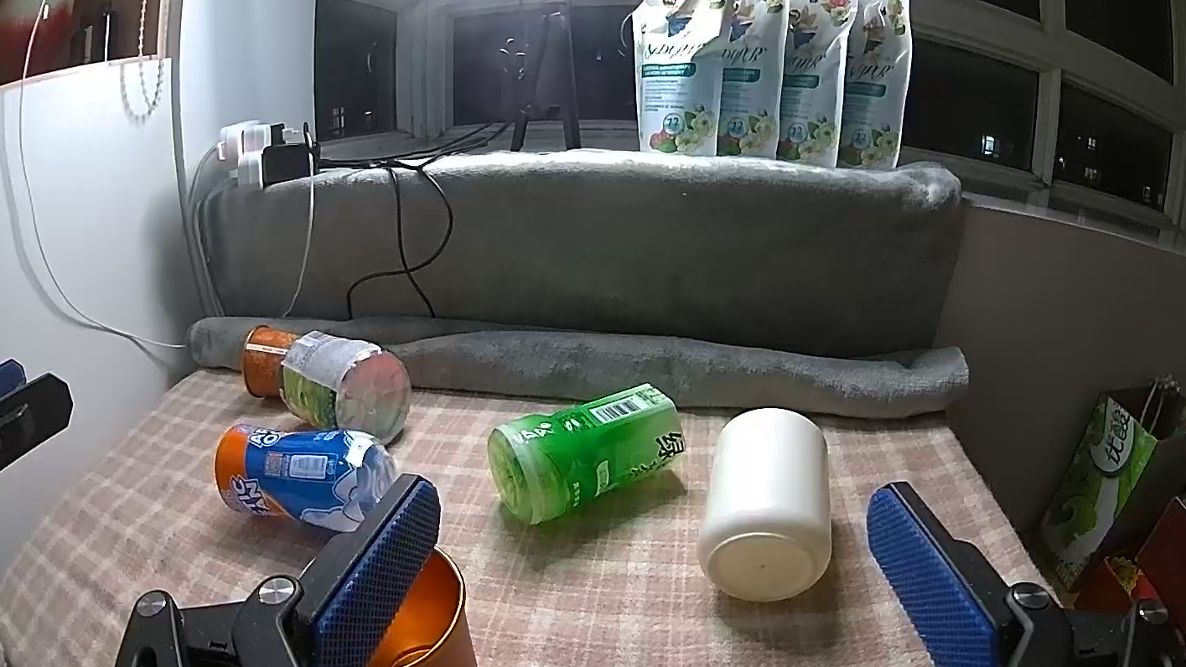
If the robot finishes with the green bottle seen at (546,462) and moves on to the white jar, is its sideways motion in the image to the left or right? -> right
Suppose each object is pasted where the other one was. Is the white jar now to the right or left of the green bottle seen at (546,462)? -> left
